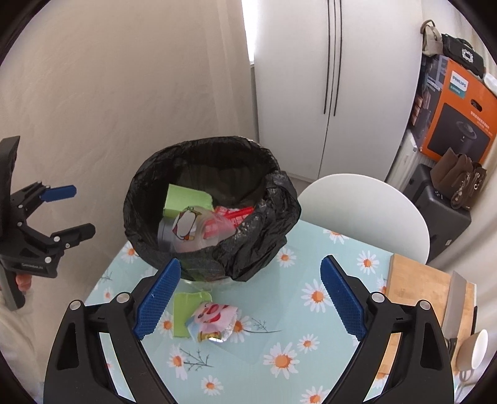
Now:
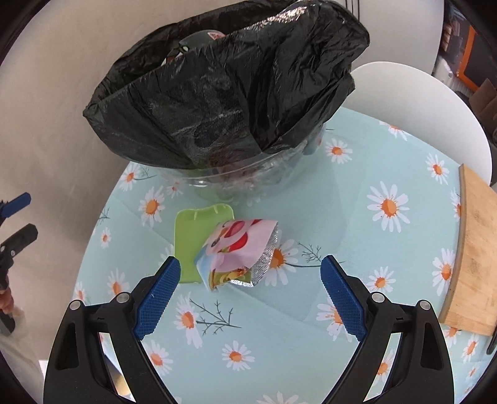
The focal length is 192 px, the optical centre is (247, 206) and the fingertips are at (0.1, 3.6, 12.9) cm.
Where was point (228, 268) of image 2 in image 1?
[209, 331]
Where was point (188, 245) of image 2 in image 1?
[182, 313]
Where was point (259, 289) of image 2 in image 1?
[226, 344]
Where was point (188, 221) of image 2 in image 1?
[182, 299]
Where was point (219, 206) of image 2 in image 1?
[203, 293]
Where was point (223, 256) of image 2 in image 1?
[206, 325]
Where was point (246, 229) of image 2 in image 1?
[219, 310]
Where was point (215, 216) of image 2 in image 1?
[199, 298]
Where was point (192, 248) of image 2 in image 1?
[184, 316]
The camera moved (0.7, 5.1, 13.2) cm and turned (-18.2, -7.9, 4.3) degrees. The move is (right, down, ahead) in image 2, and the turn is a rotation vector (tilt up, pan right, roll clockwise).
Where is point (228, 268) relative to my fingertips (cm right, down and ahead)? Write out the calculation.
Match in image 1: (209, 331)
Lens distortion: too large to triangulate
Estimated depth ~ 14.4 cm
Right of the camera ~ -1.5 cm
Down from the camera ~ 4.9 cm
Offset = (right, down, depth) - fingertips = (-1.5, 4.9, 14.4) - (0.1, 3.6, 12.9) = (-1.6, 1.3, 1.5) cm
Would closing now pinch that exact spot? maybe
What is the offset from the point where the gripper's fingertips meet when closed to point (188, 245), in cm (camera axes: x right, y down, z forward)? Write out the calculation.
Match in image 1: (182, 313)
Lens distortion: too large to triangulate
Estimated depth ~ 20.2 cm
Right of the camera ~ -6.5 cm
Down from the camera ~ 4.3 cm
Offset = (right, down, depth) - fingertips = (-6.5, 4.3, 20.2) - (0.1, 3.6, 12.9) = (-6.6, 0.7, 7.3) cm
Would closing now pinch that exact spot? no
